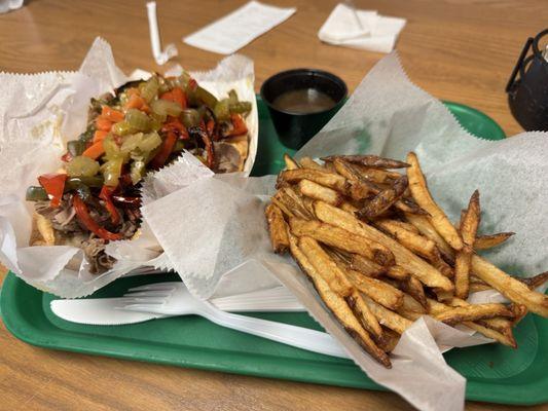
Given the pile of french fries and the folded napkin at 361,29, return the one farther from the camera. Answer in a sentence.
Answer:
Between the pile of french fries and the folded napkin at 361,29, the greater distance from the camera belongs to the folded napkin.
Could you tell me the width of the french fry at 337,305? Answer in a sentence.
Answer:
In reality, the french fry at 337,305 is 1.0 centimeters wide.
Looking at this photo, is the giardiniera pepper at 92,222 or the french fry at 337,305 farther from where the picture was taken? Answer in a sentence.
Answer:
Measured from the camera, the farther of the giardiniera pepper at 92,222 and the french fry at 337,305 is the giardiniera pepper.
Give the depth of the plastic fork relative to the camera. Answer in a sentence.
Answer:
From where the picture was taken, the plastic fork is about 41.4 centimeters away.
